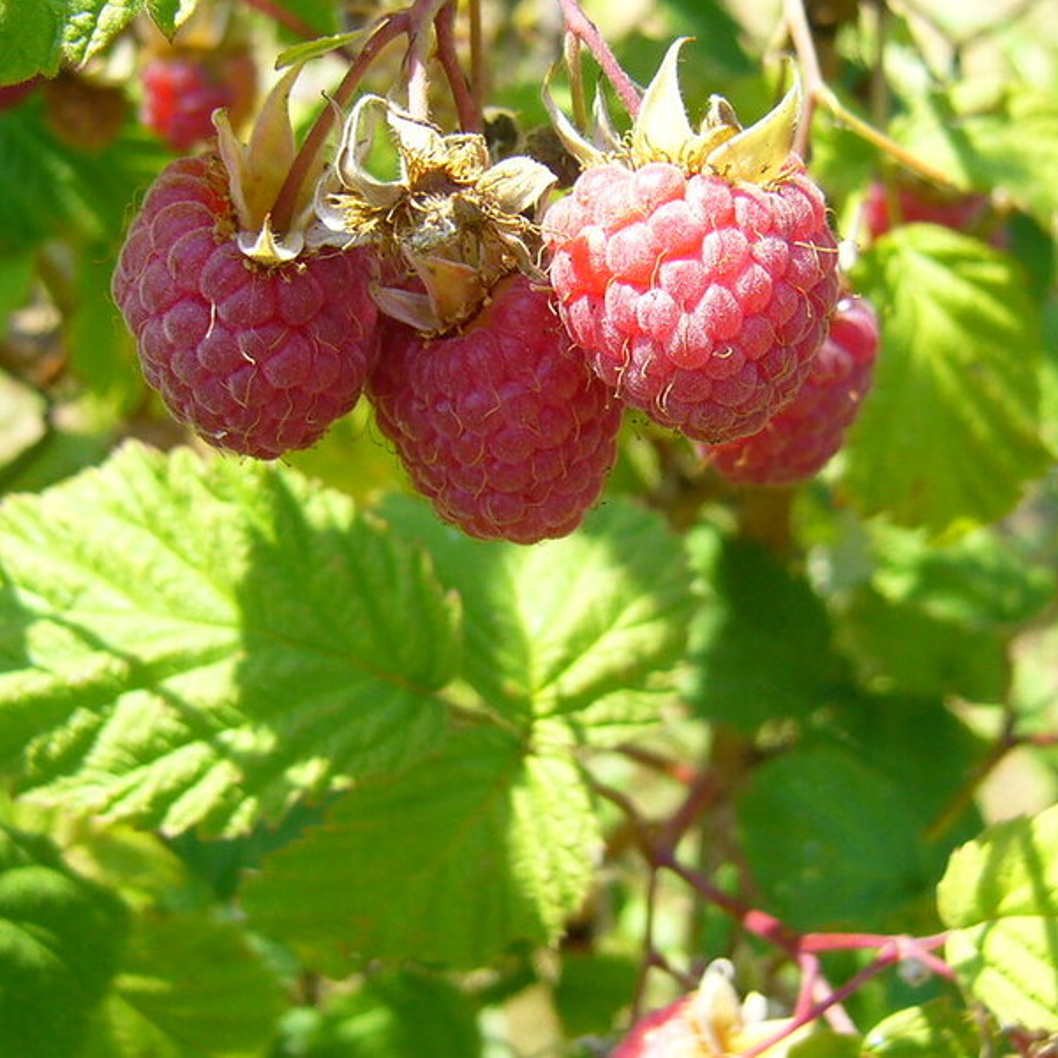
From the camera's viewpoint, the closer of the raspberry cluster @ <482, 321> and the spot at <988, 417> is the raspberry cluster @ <482, 321>.
The z-distance from the camera to the unripe raspberry @ <240, 320> is 17.1 cm.
The camera sees the green leaf @ <189, 642> at a depth of 21.8 cm.
Comparing the spot at <492, 253> and the spot at <103, 136>, the more distant object is the spot at <103, 136>.
The range from the camera to the spot at <203, 646> is 21.8 cm.
The actual distance between the unripe raspberry @ <240, 320> and the spot at <103, 136> is close to 11.1 cm.
